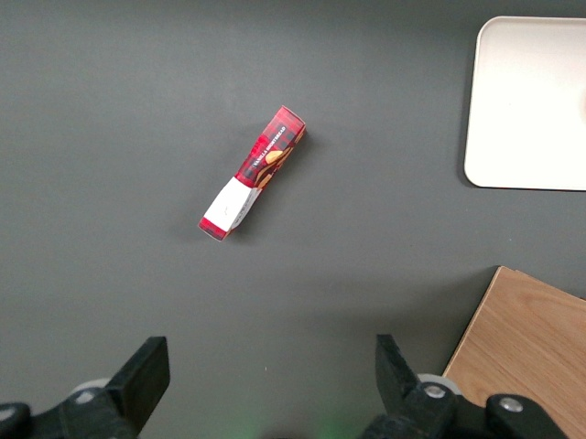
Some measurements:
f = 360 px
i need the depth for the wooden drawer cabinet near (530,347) 486 millimetres
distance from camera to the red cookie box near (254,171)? 488 millimetres
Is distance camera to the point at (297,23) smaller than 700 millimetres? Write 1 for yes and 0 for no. 1
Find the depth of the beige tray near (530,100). 577 millimetres
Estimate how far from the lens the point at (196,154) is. 593 millimetres
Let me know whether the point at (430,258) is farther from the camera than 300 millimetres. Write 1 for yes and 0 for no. 1
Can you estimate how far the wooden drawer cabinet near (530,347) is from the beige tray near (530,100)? 390 millimetres
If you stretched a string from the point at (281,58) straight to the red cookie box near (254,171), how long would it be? 217 millimetres
